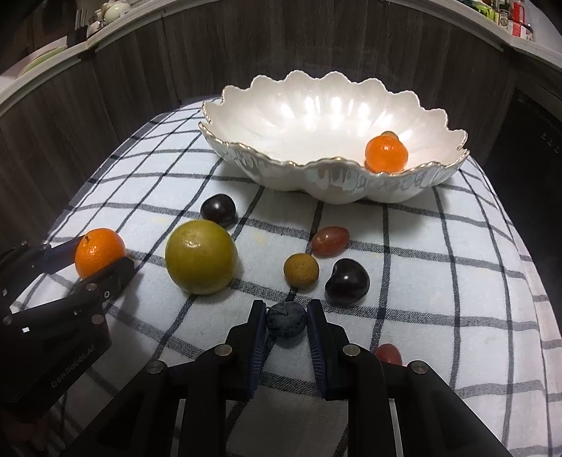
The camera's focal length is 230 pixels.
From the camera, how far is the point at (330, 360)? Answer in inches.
About 2.7 in.
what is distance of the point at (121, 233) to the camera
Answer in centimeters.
Roughly 18.7 cm from the viewpoint.
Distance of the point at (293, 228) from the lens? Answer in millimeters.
I'd estimate 184 mm.
